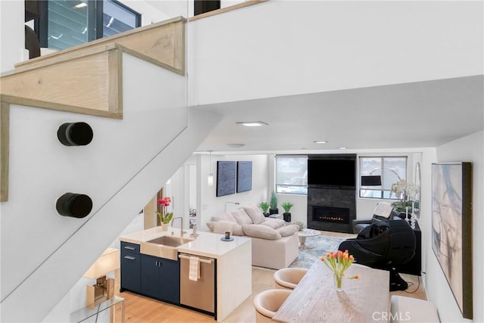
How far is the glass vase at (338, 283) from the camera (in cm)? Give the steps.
Opposite edges: (338, 274), (338, 291)
Actual span: about 17.6 cm
Span in pixels = 291 - 274 = 17 px
Focal length: about 290 px
Distance = focal length * actual span / span in pixels = 290 * 17.6 / 17 = 300.2 cm
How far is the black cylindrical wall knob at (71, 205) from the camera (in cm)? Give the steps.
Opposite edges: (55, 205), (92, 205)
Actual span: about 9.0 cm
Span in pixels = 92 - 55 = 37 px
Distance = focal length * actual span / span in pixels = 290 * 9.0 / 37 = 70.5 cm
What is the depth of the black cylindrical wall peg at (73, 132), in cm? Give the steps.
Opposite edges: (57, 134), (93, 134)
Actual span: about 8.7 cm
Span in pixels = 93 - 57 = 36 px
Distance = focal length * actual span / span in pixels = 290 * 8.7 / 36 = 70.1 cm
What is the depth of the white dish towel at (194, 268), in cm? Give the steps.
Opposite edges: (194, 256), (194, 281)
Actual span: about 33.5 cm
Span in pixels = 281 - 256 = 25 px
Distance = focal length * actual span / span in pixels = 290 * 33.5 / 25 = 388.6 cm
